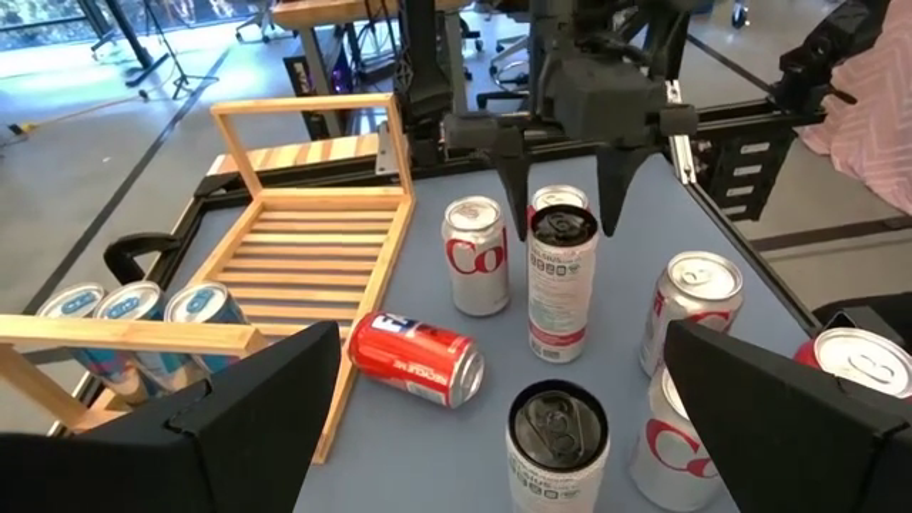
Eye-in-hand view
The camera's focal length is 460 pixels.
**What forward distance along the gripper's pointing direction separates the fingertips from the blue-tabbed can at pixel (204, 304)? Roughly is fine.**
Approx. 0.22 m.

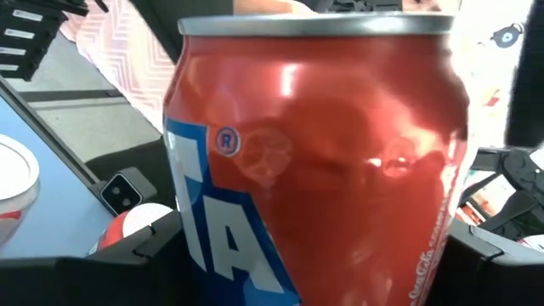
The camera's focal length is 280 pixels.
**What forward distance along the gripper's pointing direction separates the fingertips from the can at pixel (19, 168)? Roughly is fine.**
Approx. 0.07 m.

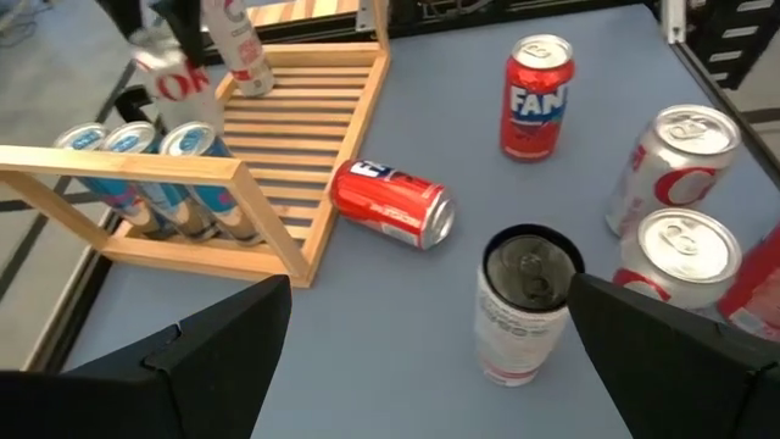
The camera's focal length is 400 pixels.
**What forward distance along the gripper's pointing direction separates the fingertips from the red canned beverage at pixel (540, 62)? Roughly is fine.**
Approx. 0.31 m.

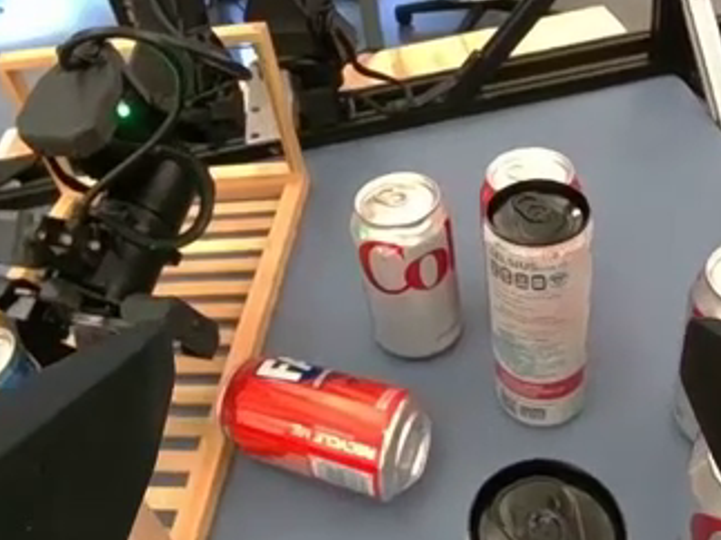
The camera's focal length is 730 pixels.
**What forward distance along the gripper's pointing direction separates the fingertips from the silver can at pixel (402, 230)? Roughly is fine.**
Approx. 0.31 m.

